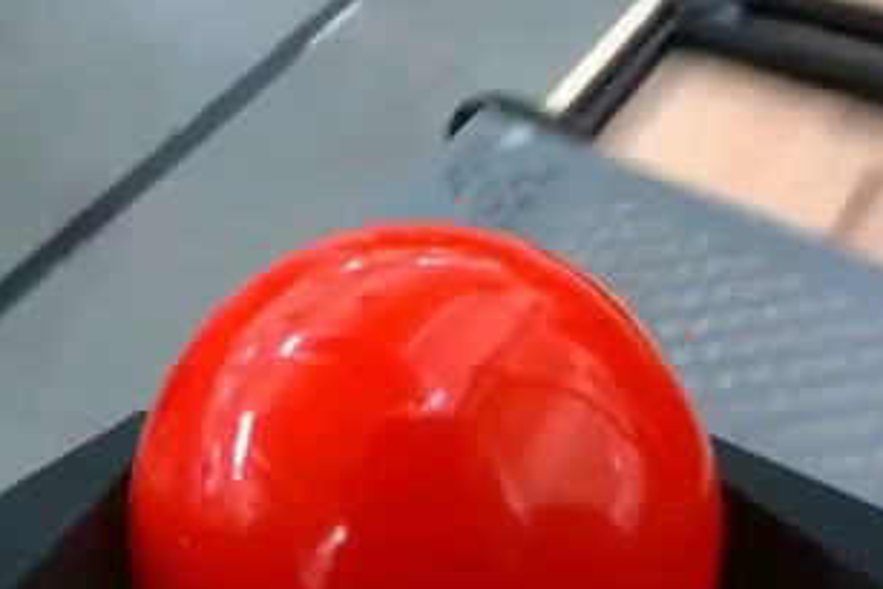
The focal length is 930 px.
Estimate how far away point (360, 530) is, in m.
0.07
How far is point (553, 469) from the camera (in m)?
0.07
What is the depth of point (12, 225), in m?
1.91
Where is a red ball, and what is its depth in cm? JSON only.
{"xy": [427, 512], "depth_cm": 6.8}
